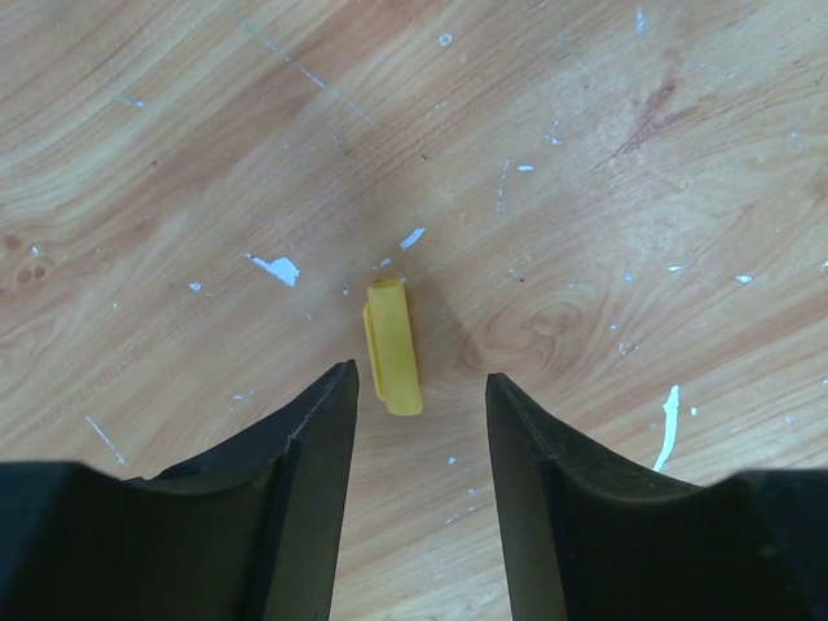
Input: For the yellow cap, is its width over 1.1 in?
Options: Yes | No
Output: No
